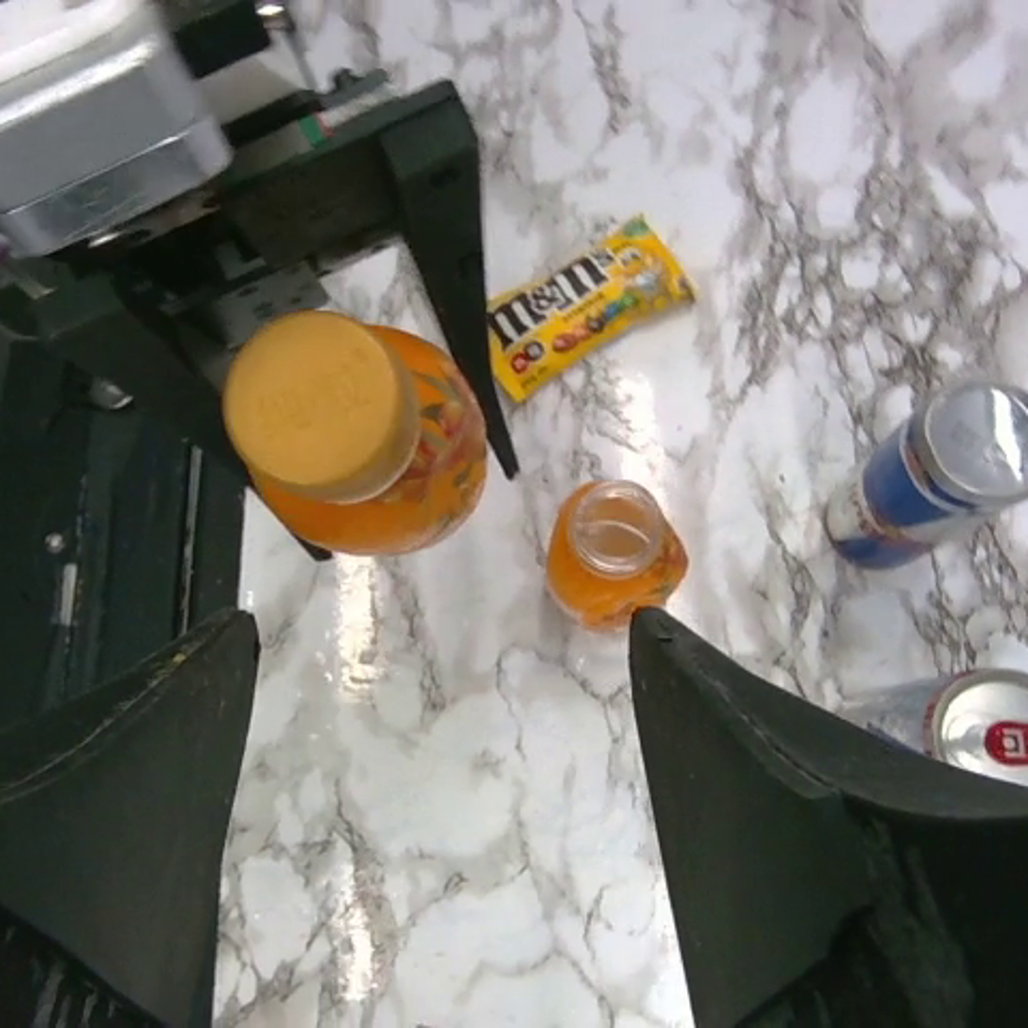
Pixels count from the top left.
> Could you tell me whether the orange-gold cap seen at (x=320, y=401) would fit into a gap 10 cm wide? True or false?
true
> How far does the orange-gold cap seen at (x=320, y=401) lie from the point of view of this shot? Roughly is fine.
Maybe 17 cm.
